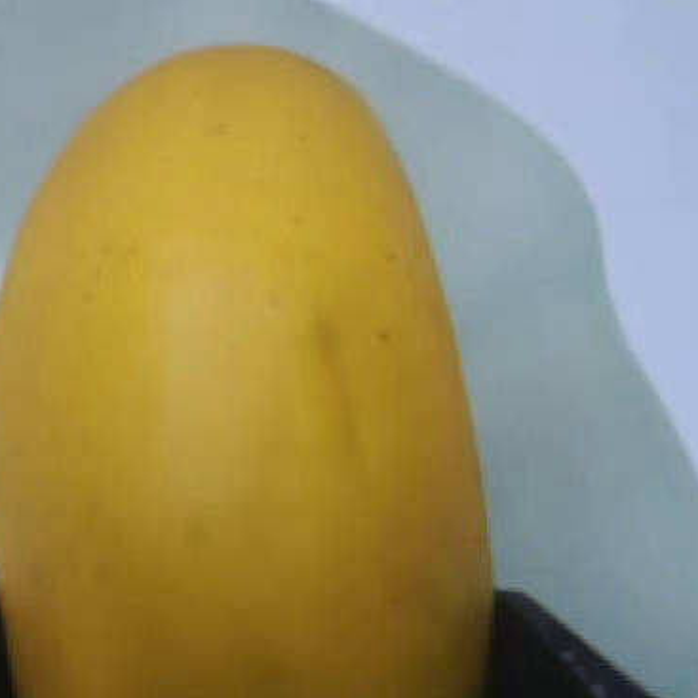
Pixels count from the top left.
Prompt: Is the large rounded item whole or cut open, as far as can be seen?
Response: The part that can be seen is whole, with no cuts in its skin.

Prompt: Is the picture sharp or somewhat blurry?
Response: The picture is somewhat blurry, with soft edges and little fine detail.

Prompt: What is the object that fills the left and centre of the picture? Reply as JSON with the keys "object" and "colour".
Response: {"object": "smooth, rounded fruit that looks like a mango", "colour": "yellow"}

